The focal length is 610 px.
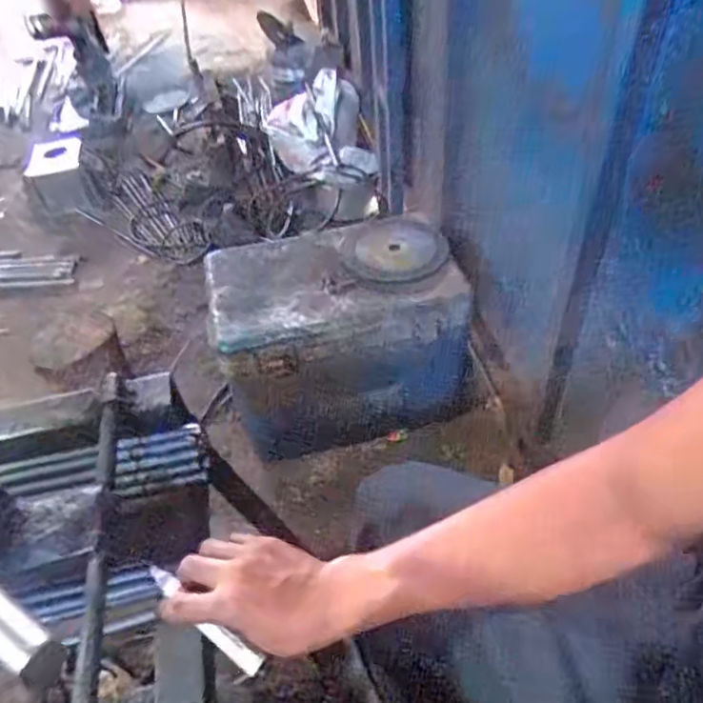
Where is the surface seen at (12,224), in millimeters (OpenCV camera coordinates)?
(-1181, -444, 2113)

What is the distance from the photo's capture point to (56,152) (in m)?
2.277

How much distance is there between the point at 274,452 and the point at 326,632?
96.8 cm

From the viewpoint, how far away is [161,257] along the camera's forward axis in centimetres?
190.6

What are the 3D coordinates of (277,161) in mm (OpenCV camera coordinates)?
(-267, -686, 2187)

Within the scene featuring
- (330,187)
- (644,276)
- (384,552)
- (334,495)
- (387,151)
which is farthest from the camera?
(330,187)

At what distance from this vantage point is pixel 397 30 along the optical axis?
3.784 feet

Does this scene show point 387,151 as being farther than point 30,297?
No

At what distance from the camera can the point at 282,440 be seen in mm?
1401

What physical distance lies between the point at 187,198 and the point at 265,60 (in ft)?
3.092

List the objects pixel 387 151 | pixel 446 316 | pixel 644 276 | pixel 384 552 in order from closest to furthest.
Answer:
pixel 384 552
pixel 644 276
pixel 446 316
pixel 387 151

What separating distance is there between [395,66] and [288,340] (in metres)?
0.684

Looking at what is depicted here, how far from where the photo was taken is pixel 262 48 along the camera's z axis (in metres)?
2.642

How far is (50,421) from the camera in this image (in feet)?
1.858

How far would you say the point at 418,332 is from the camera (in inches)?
44.69

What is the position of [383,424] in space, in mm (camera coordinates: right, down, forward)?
(71, 161, 1342)

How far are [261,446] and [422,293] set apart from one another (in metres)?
0.548

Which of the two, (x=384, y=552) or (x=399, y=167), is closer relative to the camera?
(x=384, y=552)

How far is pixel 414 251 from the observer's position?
3.939 ft

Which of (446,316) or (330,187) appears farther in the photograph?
(330,187)

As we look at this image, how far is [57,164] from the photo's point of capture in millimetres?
2222

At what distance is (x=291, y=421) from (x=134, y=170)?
143.2 cm

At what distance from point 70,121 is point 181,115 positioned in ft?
1.493
